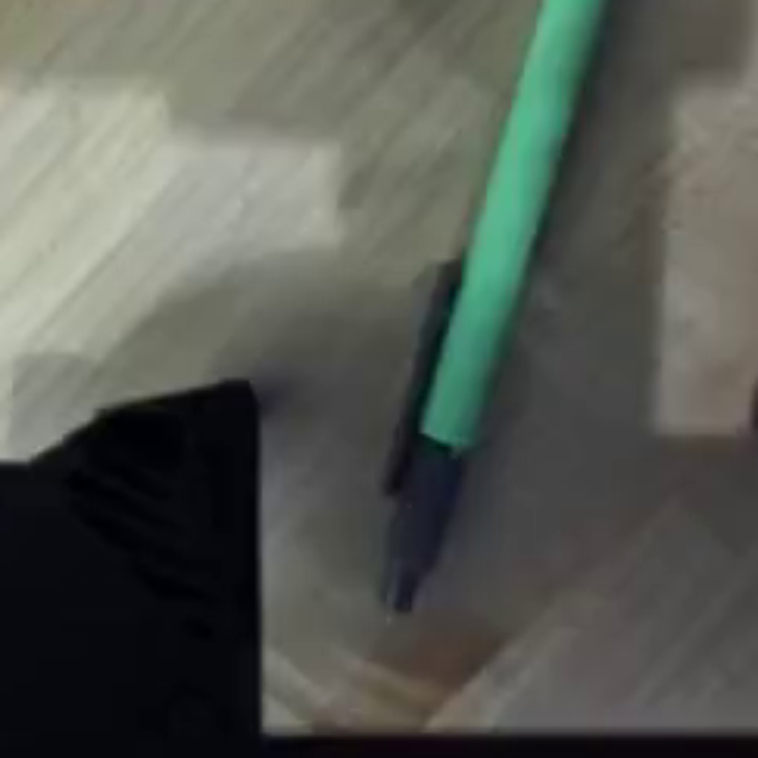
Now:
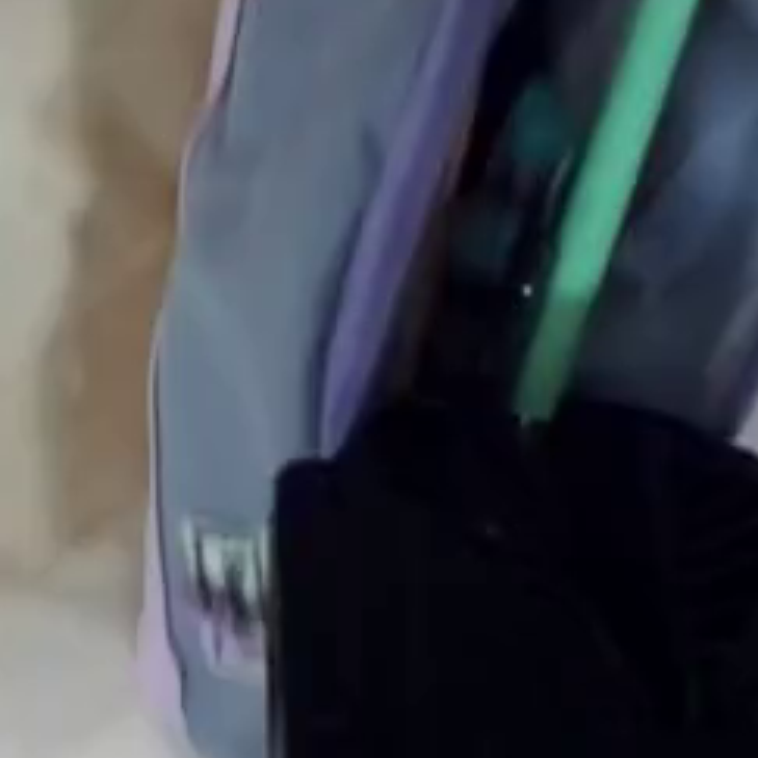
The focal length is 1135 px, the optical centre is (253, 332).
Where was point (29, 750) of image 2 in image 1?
out of view
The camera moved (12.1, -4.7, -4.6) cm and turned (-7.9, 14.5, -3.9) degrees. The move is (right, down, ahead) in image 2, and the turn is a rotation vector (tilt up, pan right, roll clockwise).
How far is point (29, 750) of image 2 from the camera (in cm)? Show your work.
Match in image 1: out of view, so can't triangulate
Estimated depth: about 30.1 cm
